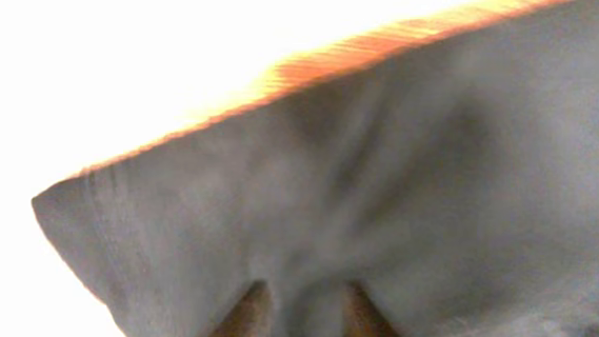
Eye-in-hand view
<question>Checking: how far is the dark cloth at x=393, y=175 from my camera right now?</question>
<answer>~0.181m</answer>
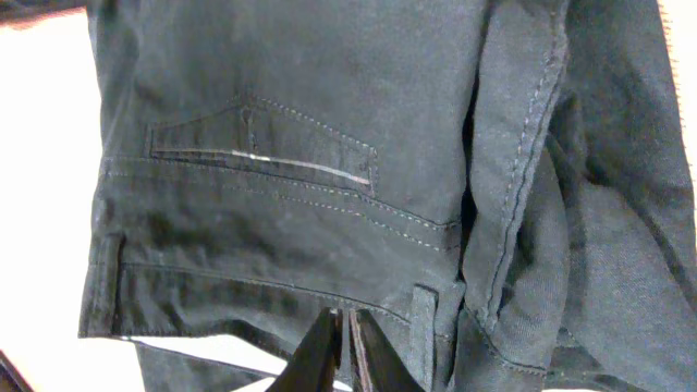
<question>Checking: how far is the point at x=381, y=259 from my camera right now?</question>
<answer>~0.162m</answer>
